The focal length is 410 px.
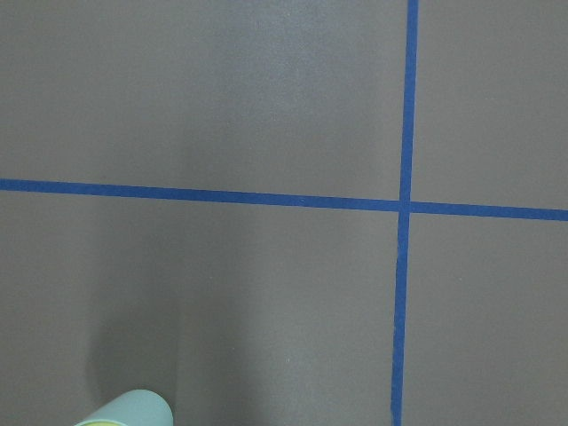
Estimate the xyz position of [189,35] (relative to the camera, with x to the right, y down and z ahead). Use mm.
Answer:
(-86, -160, 372)

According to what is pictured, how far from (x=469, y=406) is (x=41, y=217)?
41.6cm

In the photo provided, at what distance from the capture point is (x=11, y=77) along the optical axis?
1.196 ft

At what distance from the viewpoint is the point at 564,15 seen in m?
0.382

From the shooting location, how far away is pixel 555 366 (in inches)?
14.54

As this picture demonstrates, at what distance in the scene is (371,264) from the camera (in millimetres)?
368

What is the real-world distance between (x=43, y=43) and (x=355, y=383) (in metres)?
0.413

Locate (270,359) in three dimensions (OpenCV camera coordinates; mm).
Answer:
(-12, 131, 361)

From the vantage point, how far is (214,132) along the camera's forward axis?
369 mm

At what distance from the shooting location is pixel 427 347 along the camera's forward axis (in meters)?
0.366

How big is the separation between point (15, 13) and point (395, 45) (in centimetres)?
34.6

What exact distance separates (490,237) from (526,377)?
0.428 feet

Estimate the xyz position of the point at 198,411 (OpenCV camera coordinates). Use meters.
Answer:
(-0.075, 0.174, 0.357)

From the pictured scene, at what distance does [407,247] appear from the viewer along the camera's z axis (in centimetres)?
37.0

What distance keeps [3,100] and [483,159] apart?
0.437 m

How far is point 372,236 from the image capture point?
0.369 m

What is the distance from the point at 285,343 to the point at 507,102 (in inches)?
11.79

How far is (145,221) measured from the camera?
0.363 m
